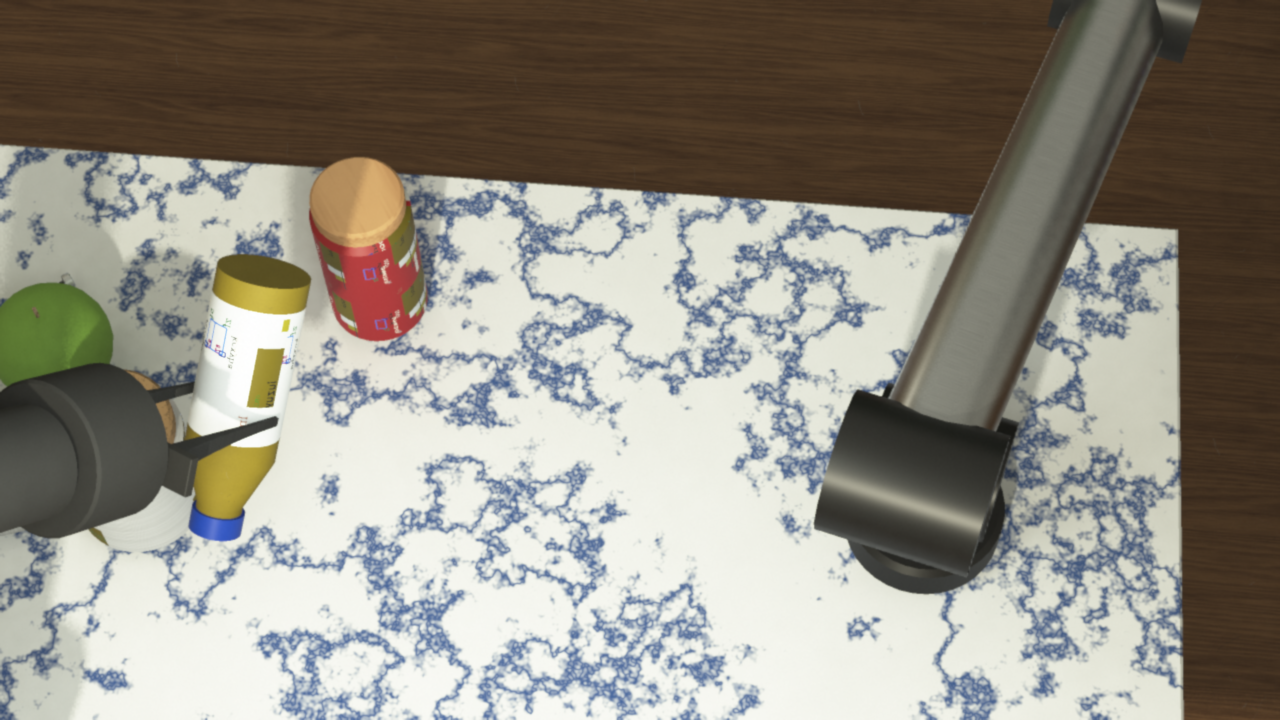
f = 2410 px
Prompt: Find the depth of the jar at [368, 248]. A rough figure will do.
Response: 1.5 metres

Prompt: What's the range from the camera to the bottle at [243, 382]? A rough figure will do.
Response: 1.3 metres

Prompt: From where this photo was taken, how far away is point [214, 623]? A rough figure will do.
Response: 1.5 metres

Prompt: Looking at this photo, what's the depth of point [705, 696]? A rough figure will do.
Response: 1.5 metres

Prompt: Determine whether point [1226, 560] is positioned farther from the camera than point [250, 293]. Yes or no?
Response: Yes

Prompt: point [246, 309] further from lens than point [17, 331]
Yes or no?
Response: No

